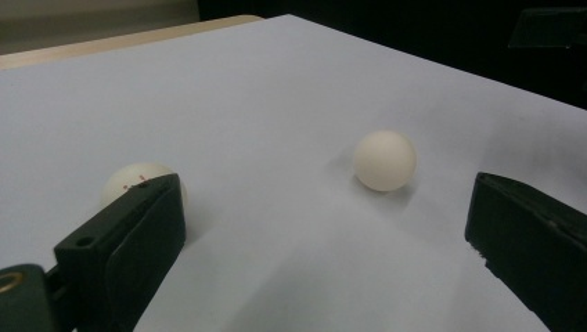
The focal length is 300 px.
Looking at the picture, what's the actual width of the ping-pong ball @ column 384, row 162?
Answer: That'd be about 3.8 cm.
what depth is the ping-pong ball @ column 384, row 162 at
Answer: Maybe 18.1 cm.
